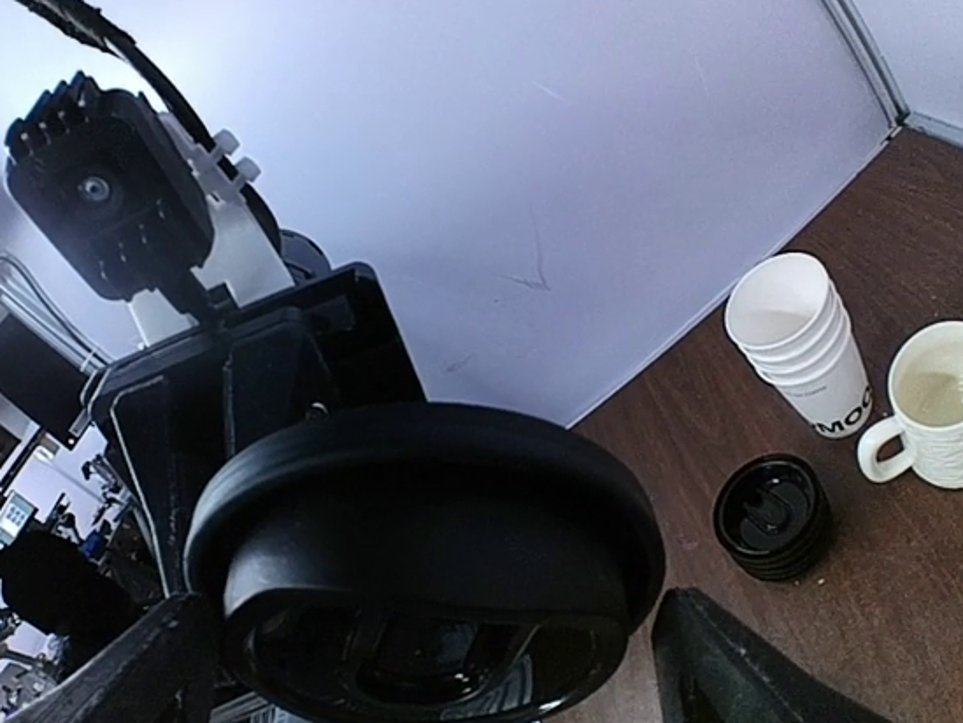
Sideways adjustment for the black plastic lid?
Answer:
260 mm to the right, roughly.
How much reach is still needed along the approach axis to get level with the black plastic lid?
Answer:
Approximately 232 mm.
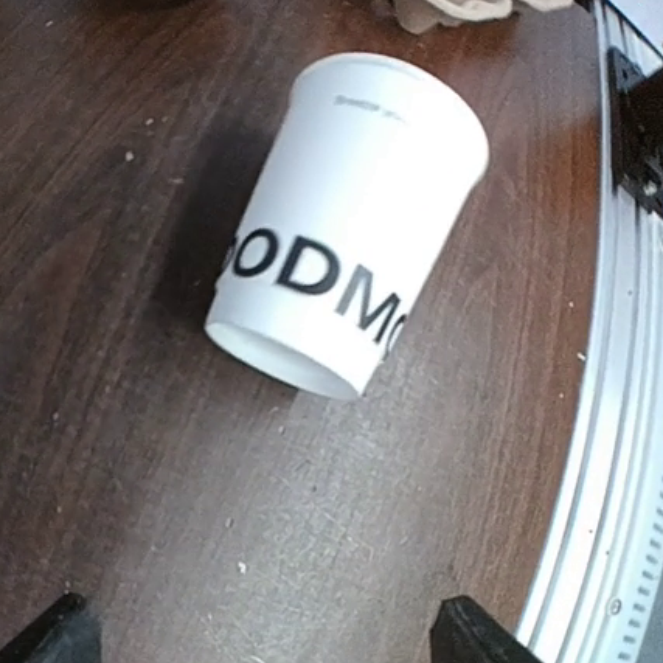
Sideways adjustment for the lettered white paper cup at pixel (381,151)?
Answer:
37 mm to the right, roughly.
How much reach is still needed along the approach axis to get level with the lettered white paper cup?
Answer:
Approximately 110 mm.
